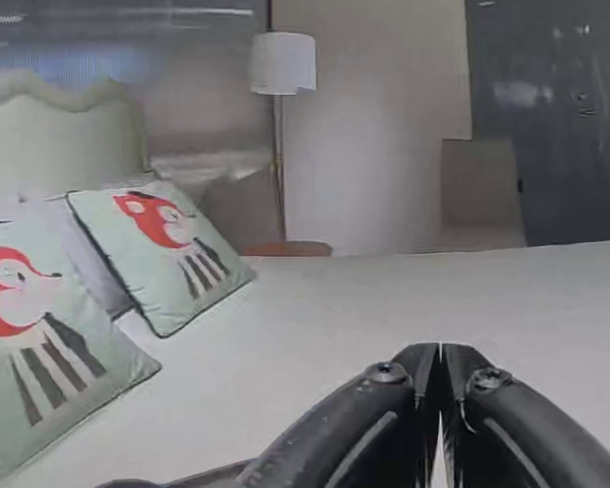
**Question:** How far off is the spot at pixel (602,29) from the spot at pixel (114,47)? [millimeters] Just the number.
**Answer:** 2890

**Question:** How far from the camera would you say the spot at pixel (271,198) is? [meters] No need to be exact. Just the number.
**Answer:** 2.85

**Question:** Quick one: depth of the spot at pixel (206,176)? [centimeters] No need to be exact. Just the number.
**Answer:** 218

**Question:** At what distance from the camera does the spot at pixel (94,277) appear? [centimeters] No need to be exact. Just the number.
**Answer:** 100

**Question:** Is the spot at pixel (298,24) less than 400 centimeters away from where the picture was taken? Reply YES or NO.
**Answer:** YES.

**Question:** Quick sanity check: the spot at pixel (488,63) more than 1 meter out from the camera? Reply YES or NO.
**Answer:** YES.

